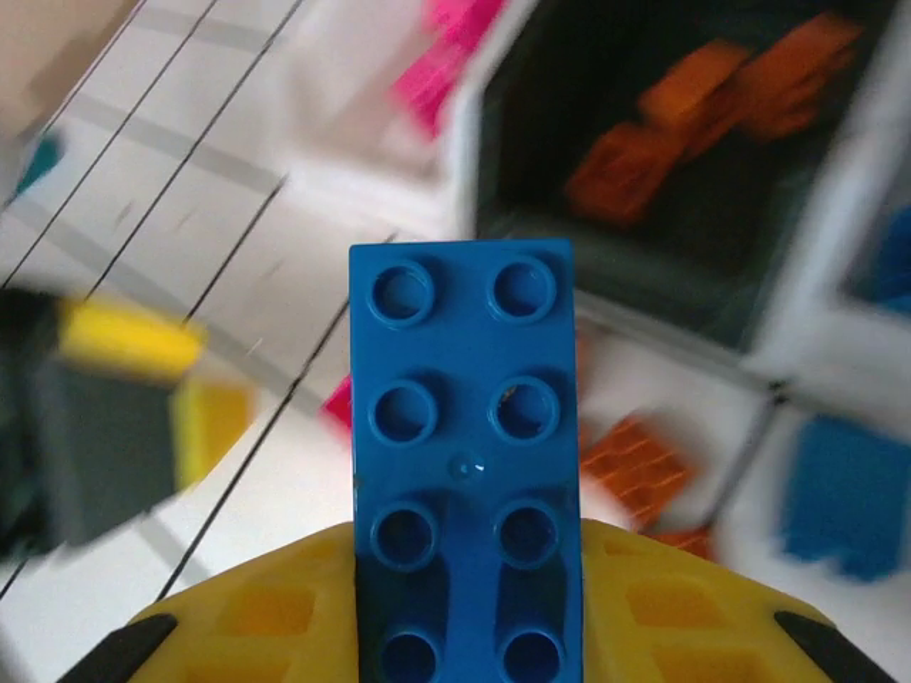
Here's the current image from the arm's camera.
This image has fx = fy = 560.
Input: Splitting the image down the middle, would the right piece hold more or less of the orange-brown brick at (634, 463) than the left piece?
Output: more
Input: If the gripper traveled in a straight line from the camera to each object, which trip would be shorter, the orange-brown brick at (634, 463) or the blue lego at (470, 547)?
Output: the blue lego
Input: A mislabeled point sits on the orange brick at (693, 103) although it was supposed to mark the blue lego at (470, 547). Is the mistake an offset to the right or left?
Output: right
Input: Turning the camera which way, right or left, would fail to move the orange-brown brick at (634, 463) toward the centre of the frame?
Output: left
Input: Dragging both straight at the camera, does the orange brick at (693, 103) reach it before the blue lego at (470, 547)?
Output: no
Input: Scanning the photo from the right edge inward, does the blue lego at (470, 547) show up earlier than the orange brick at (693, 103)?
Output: no
